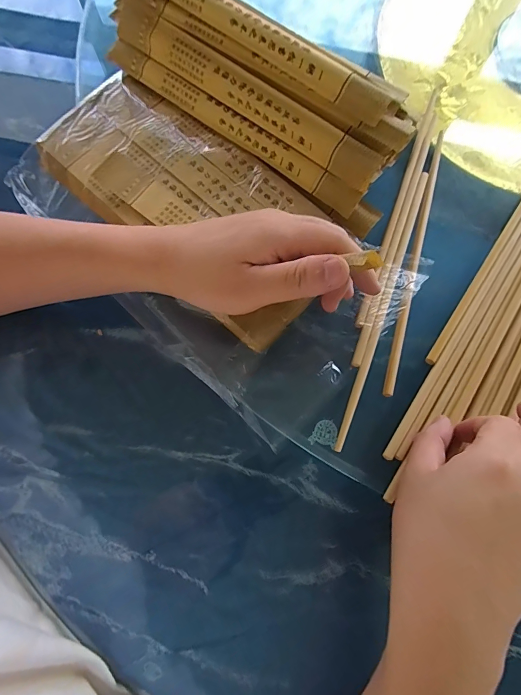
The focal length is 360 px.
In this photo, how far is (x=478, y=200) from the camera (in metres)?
0.344

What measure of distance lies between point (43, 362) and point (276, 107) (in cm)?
29.2

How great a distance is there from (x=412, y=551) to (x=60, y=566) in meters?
0.264

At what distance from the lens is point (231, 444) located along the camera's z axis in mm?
307

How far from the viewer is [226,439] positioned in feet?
1.011

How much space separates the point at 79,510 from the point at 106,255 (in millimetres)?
203

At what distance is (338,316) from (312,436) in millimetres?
111

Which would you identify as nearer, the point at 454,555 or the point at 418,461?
the point at 454,555

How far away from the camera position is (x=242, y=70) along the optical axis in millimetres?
316

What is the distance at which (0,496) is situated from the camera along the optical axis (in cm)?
29.0

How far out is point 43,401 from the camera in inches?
12.49

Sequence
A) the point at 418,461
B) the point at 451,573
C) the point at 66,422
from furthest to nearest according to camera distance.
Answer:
the point at 66,422, the point at 418,461, the point at 451,573

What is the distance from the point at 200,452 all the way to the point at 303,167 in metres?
0.253

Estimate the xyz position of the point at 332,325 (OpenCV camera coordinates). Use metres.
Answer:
(0.064, -0.018, 0.329)

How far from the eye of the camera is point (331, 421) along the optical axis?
282mm

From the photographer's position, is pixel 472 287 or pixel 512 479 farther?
pixel 472 287

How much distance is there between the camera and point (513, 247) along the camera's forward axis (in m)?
0.322

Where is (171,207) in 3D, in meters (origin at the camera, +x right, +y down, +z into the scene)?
(-0.073, -0.113, 0.313)

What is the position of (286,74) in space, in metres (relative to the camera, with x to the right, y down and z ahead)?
(0.020, -0.208, 0.305)

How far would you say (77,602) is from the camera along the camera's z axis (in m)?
0.265

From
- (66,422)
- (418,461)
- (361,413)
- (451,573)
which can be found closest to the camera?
(451,573)

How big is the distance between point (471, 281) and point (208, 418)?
0.252 meters

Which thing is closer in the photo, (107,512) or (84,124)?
(107,512)
